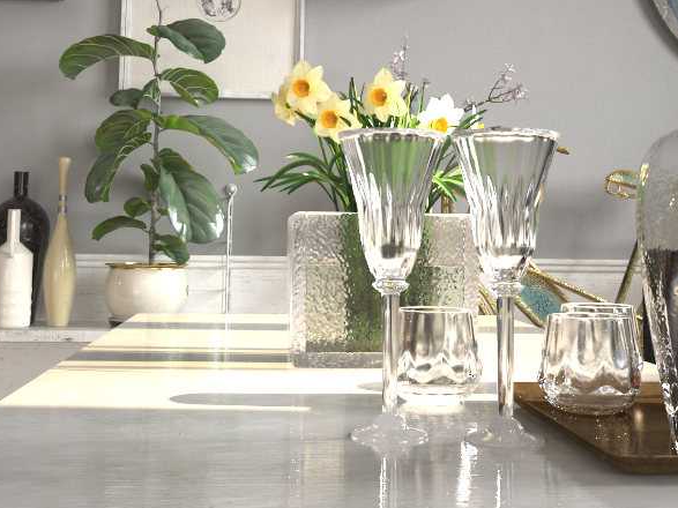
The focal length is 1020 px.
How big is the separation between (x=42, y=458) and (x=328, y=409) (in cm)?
28

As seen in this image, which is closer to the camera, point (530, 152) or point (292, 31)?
point (530, 152)

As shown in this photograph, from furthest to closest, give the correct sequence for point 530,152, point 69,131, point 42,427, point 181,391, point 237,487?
point 69,131, point 181,391, point 42,427, point 530,152, point 237,487

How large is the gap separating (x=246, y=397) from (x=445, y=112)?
41 cm

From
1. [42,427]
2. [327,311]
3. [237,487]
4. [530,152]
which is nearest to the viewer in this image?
[237,487]

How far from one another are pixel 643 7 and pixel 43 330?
2154 mm

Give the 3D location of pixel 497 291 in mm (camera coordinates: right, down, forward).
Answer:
(116, 27, 759)

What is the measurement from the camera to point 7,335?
9.49 feet

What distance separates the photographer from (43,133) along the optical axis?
3.19 metres

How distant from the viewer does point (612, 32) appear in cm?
333

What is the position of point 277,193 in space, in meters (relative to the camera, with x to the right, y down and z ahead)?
(-0.19, -0.19, 3.25)

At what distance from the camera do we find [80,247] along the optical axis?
320 centimetres

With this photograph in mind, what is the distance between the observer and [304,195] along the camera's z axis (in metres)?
3.25

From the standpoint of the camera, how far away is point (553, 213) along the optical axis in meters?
3.32

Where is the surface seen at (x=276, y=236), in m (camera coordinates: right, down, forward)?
(-0.20, -0.06, 3.25)

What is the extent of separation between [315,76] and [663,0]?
2.52m

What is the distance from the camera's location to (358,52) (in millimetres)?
3259

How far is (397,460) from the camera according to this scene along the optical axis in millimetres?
697

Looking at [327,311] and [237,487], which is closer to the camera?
[237,487]

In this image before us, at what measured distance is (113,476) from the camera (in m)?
0.64

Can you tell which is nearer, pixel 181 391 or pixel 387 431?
pixel 387 431

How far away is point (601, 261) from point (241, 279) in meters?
1.15

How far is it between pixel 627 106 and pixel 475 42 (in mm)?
551
